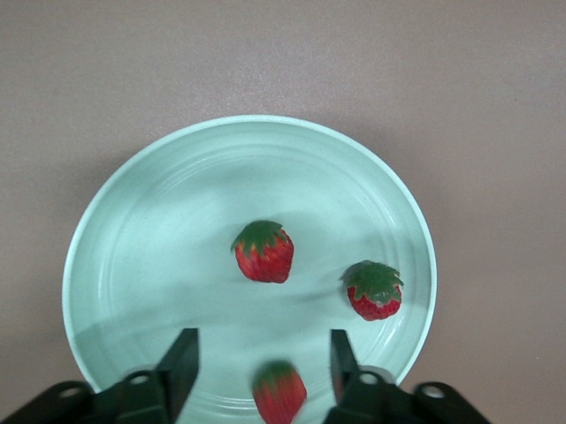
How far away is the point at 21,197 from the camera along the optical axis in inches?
6.95

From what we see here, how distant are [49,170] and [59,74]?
1.90 inches

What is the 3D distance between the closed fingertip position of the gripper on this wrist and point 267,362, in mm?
50

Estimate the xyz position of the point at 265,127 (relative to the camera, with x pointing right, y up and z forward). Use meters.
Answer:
(-0.010, 0.043, 0.168)

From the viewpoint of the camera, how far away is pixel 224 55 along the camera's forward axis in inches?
6.91

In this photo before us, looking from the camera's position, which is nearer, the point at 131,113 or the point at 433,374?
the point at 131,113

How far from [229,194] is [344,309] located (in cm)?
9.7

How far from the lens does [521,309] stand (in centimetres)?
23.4

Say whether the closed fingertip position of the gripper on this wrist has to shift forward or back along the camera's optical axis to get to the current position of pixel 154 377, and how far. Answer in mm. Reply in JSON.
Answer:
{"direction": "back", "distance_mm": 50}

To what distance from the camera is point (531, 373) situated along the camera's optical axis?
0.807 ft

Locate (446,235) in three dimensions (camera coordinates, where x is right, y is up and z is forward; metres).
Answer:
(0.101, -0.012, 0.214)

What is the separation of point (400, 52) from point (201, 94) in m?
0.111

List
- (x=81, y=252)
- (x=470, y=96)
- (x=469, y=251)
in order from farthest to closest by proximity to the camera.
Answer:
(x=469, y=251) > (x=470, y=96) > (x=81, y=252)

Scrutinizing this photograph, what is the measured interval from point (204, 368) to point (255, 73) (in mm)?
170

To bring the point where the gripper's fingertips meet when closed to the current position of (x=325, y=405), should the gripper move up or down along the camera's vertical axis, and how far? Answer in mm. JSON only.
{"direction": "down", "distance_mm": 55}

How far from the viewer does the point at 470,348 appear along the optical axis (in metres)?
0.235

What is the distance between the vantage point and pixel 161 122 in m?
0.178

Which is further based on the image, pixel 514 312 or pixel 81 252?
pixel 514 312

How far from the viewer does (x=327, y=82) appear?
0.185 metres

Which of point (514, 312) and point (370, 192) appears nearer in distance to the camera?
point (370, 192)

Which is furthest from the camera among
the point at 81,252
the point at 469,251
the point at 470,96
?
the point at 469,251

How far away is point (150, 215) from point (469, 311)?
0.688 feet

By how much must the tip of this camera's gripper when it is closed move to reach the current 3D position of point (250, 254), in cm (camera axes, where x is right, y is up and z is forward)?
(-0.7, 4.3, 0.9)

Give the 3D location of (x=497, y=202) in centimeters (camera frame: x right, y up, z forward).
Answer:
(13.3, 0.8, 21.4)

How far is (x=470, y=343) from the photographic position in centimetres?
23.4

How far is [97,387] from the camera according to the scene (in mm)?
179

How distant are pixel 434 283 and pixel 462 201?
58mm
